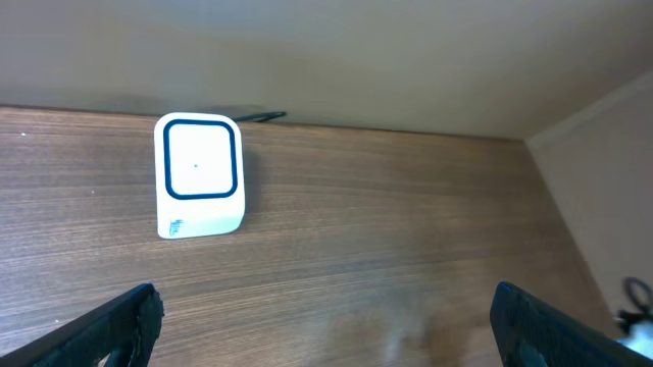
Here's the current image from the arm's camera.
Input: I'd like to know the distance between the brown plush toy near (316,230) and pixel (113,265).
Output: Not in frame.
